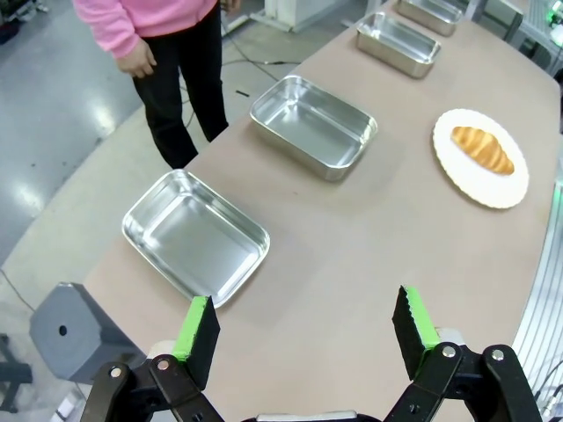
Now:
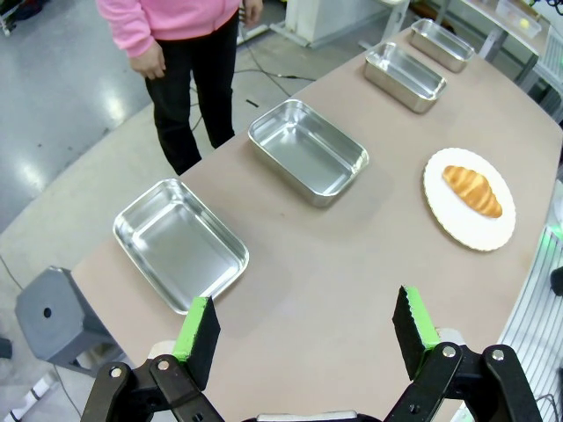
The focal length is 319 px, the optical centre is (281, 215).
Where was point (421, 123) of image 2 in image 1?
[421, 88]
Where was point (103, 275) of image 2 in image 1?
[117, 280]
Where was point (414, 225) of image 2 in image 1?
[431, 189]
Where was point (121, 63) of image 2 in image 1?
[105, 72]
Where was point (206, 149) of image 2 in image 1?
[202, 144]
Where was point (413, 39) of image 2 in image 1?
[399, 7]
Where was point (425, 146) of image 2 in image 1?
[429, 110]
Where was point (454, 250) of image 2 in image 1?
[473, 210]
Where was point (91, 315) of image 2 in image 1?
[110, 326]
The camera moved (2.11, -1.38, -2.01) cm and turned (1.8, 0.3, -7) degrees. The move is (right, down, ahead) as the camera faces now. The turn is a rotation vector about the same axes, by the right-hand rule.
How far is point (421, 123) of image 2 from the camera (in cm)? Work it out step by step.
Same point in image 1: (421, 88)
Lens distortion: too large to triangulate
Estimated depth ~ 62.3 cm
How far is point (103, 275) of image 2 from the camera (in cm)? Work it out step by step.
Same point in image 1: (117, 280)
Lens distortion: too large to triangulate
Estimated depth ~ 42.7 cm
